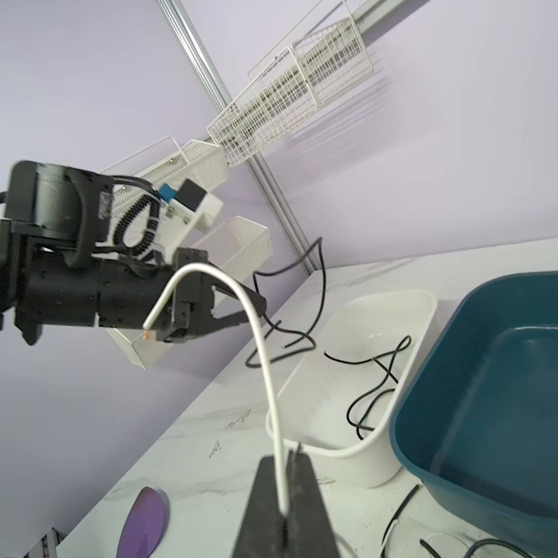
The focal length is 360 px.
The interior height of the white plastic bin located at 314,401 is 63 mm.
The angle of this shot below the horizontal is 18 deg.
